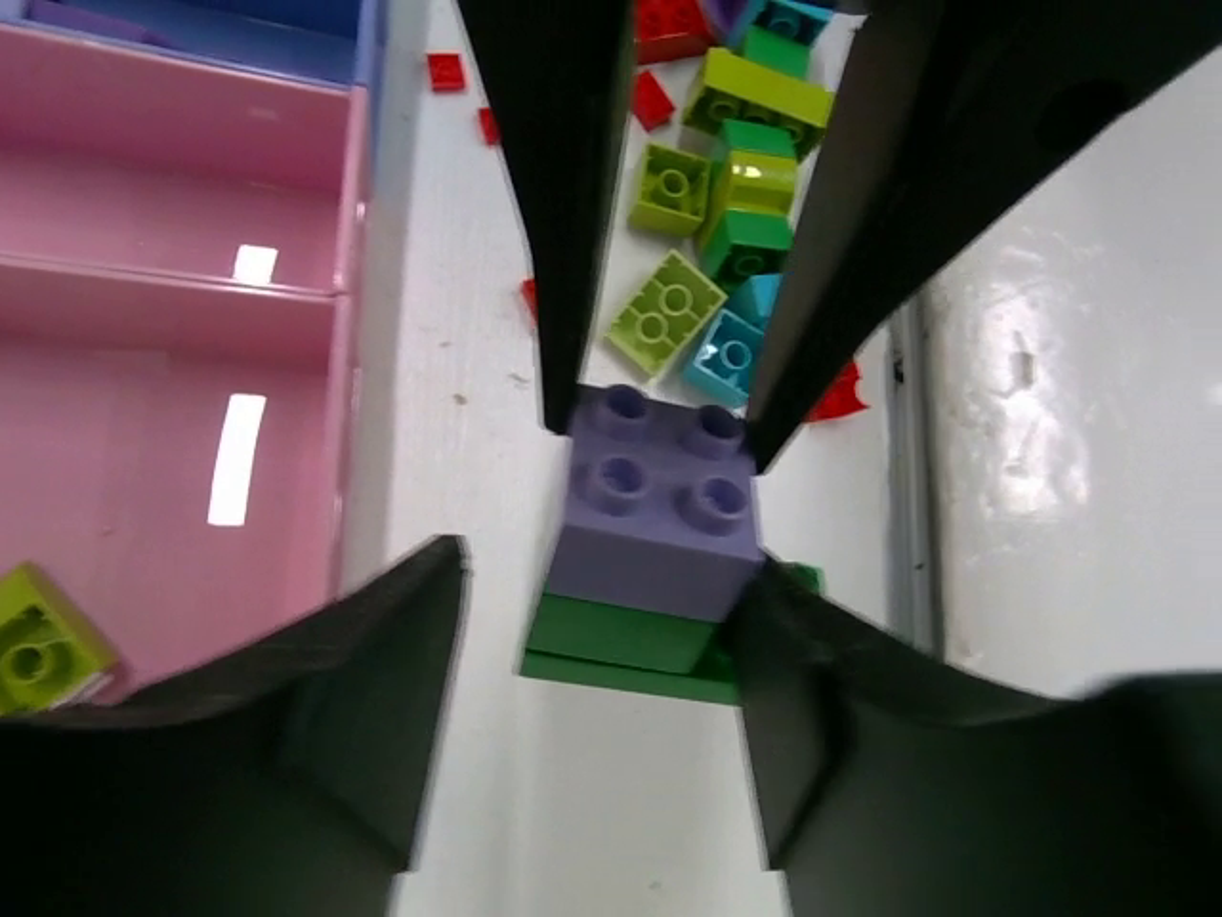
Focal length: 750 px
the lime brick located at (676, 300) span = 1.9 in
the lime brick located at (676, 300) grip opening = 1.3 in
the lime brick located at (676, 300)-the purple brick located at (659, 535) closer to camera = the purple brick
